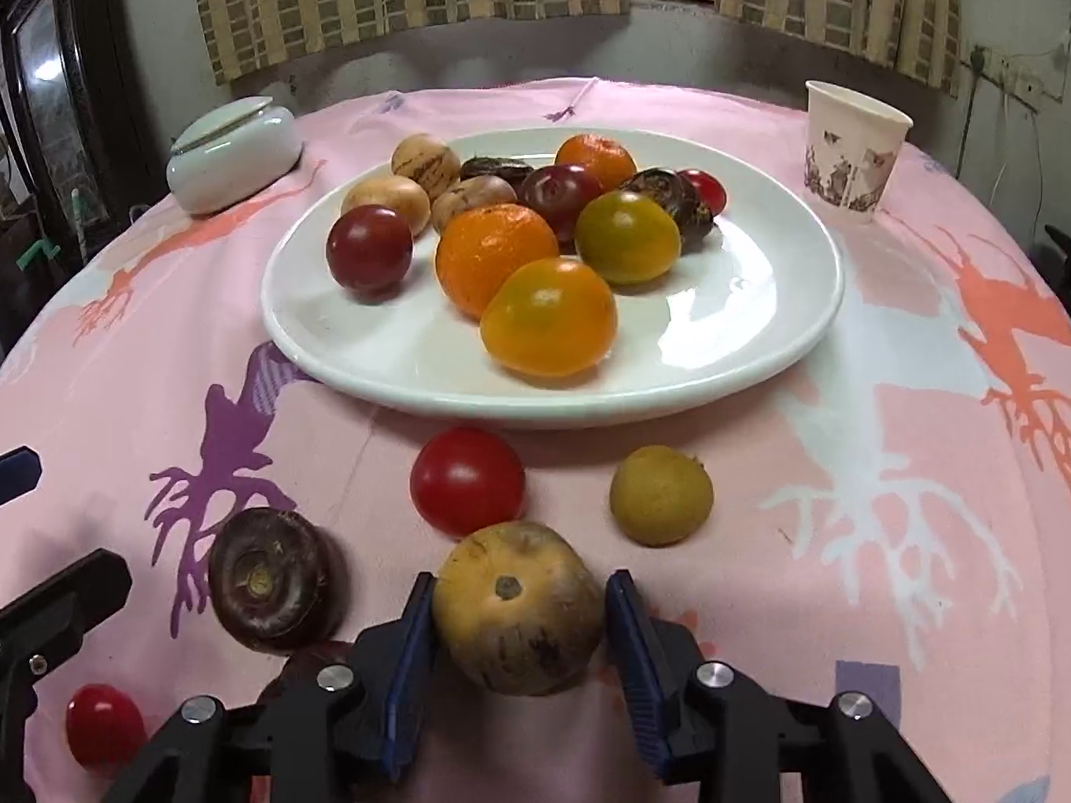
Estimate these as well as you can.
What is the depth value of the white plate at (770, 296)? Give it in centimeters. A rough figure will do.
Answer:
Around 18 cm
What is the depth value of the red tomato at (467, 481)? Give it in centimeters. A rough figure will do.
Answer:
Around 12 cm
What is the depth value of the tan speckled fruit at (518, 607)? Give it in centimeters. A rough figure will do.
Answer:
Around 10 cm
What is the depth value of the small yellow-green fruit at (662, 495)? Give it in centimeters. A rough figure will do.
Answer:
Around 12 cm
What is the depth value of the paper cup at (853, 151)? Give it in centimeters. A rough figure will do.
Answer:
Around 19 cm
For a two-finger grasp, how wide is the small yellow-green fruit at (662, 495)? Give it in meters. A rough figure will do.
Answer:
Around 0.03 m
